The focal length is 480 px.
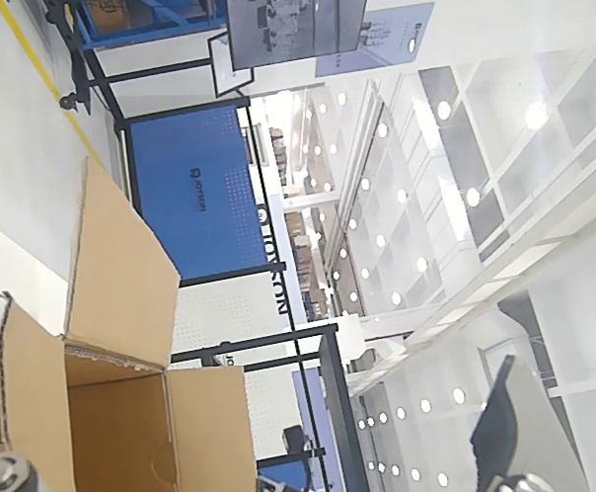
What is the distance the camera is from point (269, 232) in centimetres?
353.6

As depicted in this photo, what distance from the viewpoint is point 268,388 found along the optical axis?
3154 millimetres

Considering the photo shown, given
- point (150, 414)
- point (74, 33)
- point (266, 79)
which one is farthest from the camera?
point (266, 79)

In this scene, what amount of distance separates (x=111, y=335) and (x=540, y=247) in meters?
5.506

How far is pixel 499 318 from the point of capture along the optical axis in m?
5.969

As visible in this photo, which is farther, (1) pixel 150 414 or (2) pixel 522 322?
(2) pixel 522 322

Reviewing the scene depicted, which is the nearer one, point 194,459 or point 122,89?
point 194,459

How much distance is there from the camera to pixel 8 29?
2272 millimetres

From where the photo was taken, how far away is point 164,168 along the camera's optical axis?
148.03 inches

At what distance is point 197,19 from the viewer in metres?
3.155

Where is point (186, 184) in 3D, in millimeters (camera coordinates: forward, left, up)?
(3707, 845, 463)

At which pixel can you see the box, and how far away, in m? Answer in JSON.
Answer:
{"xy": [133, 444], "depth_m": 0.516}

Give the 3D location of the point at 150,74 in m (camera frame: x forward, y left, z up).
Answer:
(3.474, 1.024, 1.175)

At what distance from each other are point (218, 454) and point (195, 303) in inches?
113.44

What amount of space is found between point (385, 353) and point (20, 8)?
508.5 cm

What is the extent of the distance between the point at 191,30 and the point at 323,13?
875 millimetres

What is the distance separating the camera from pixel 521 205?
5.231 m

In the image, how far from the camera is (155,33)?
319.6 cm
